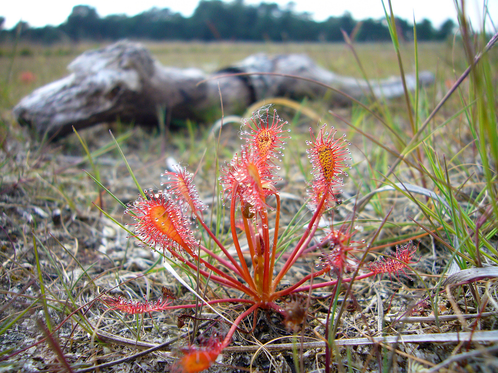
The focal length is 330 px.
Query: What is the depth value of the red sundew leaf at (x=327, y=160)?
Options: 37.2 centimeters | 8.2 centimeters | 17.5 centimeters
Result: 8.2 centimeters
